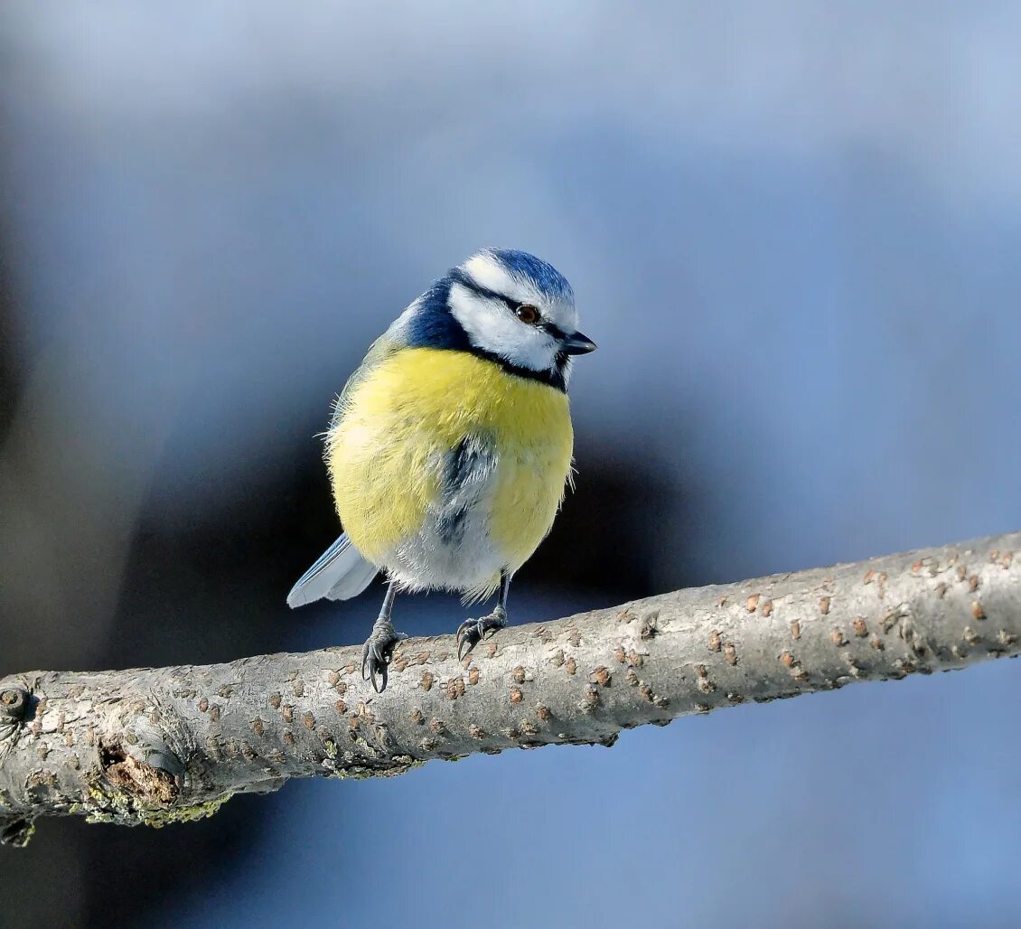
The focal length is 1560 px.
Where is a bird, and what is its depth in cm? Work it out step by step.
Position in the image: (453, 444)
Opposite edges: (363, 677), (526, 254)
Apparent size = √((526 - 363)² + (677 - 254)²) = 453 px
True size ≈ 9.6 cm
Distance = focal length · true size / apparent size = 1560 · 9.6 / 453 = 33.1 cm
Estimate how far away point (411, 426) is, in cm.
32.1
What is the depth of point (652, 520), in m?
0.431
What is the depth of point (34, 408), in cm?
43.0
